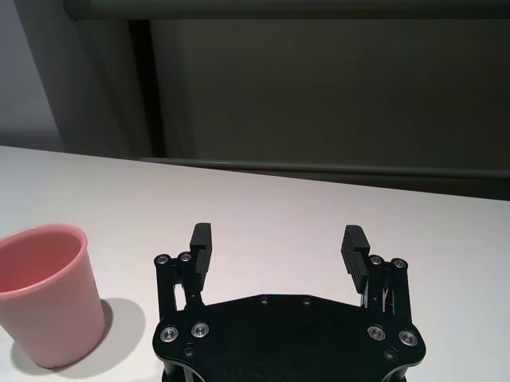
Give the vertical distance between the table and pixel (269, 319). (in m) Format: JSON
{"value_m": 0.125}
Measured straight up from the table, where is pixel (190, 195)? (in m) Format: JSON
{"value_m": 0.000}
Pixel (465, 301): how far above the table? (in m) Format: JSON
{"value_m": 0.000}
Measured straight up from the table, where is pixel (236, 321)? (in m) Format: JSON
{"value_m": 0.125}
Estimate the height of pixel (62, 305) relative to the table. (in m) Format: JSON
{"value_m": 0.057}
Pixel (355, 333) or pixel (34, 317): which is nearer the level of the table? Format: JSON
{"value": "pixel (34, 317)"}
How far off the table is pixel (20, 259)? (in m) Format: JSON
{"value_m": 0.064}
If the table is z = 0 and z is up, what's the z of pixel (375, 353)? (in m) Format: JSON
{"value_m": 0.124}
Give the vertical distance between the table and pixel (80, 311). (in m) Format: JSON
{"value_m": 0.042}
